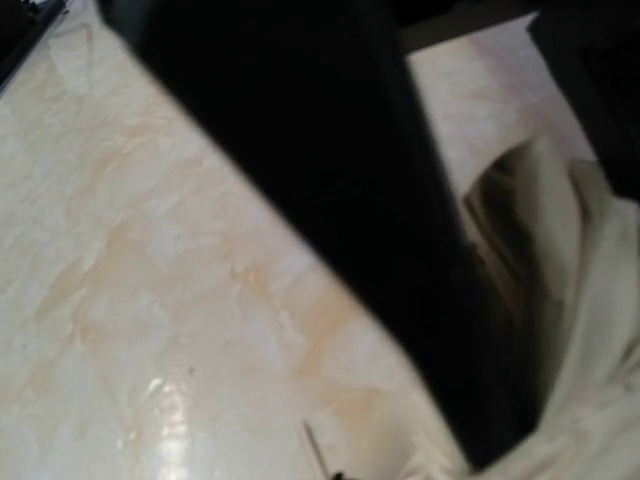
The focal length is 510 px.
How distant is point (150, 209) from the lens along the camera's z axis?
0.627ft

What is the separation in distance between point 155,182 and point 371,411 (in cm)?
13.3

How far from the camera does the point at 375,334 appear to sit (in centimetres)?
13.2

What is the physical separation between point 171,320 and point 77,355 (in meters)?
0.03

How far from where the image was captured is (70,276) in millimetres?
175

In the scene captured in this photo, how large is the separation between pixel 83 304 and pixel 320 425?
0.09 meters

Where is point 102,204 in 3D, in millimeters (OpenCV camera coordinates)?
(-88, -15, 201)

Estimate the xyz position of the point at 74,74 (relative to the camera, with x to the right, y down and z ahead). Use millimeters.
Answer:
(-165, -113, 320)

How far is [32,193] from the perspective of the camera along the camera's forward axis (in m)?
0.22

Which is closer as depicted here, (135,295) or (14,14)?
(135,295)

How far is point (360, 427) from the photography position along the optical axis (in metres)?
0.12

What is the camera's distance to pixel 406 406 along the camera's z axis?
0.382ft

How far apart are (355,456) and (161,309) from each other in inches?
3.02

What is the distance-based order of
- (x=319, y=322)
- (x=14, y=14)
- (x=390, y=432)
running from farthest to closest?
(x=14, y=14)
(x=319, y=322)
(x=390, y=432)

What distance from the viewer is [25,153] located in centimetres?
25.3

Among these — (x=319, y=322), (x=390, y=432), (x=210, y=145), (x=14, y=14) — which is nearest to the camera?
(x=390, y=432)

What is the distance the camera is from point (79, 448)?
126mm

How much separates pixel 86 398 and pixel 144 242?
62 mm

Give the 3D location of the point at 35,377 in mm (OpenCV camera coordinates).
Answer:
(-88, 43, 145)

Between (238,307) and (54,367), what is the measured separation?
6.2 centimetres

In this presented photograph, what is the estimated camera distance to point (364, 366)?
12.6 cm

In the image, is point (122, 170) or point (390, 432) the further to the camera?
point (122, 170)

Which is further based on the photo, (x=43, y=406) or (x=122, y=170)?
(x=122, y=170)
